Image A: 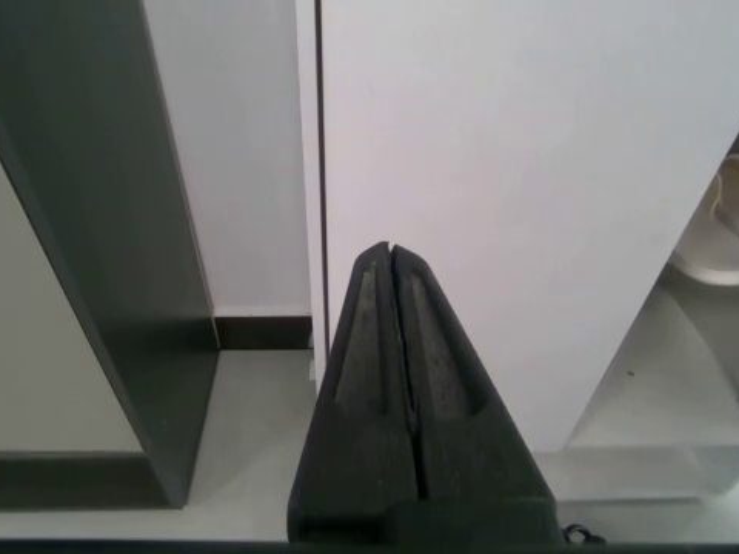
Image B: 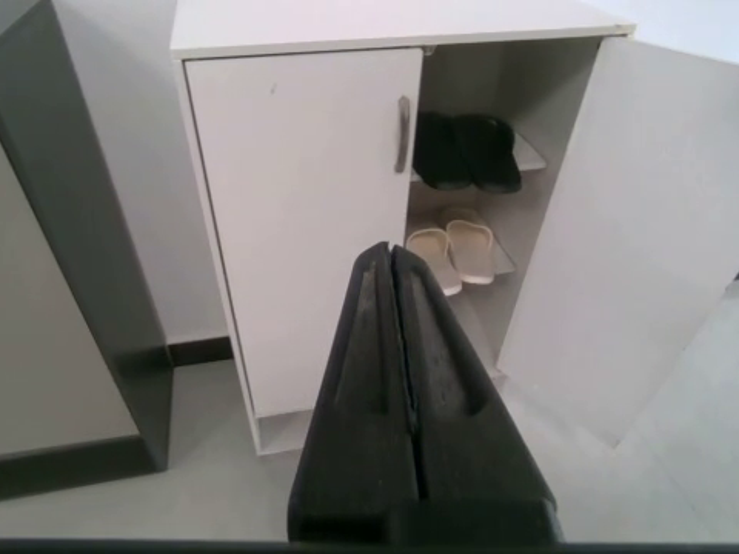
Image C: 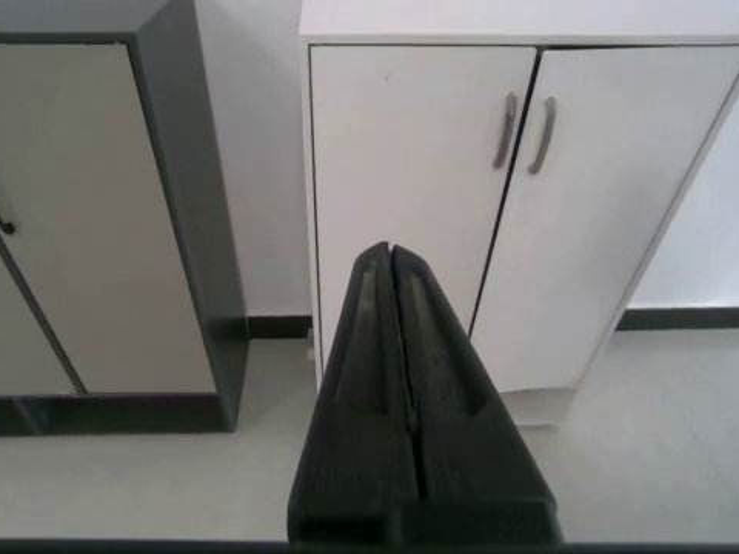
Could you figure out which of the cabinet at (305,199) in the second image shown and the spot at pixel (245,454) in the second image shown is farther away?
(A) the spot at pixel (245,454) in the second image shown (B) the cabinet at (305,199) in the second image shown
(A)

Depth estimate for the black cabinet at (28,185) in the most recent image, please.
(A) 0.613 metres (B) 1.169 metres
(A)

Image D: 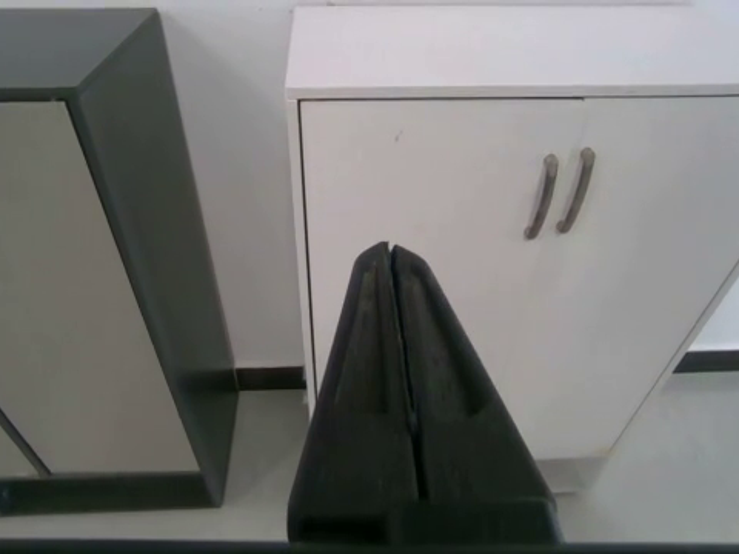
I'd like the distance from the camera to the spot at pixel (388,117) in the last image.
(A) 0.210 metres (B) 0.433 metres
(B)

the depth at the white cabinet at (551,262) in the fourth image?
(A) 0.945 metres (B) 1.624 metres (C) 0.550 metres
(C)

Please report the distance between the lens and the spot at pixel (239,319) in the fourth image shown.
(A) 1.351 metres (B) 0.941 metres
(B)

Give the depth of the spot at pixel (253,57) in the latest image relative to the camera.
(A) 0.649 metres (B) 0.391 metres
(A)

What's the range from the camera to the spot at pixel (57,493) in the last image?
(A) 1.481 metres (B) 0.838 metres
(B)

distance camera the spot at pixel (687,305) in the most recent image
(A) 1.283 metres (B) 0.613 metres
(B)

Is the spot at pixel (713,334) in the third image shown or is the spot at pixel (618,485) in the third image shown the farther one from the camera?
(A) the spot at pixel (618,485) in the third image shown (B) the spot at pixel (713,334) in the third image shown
(B)

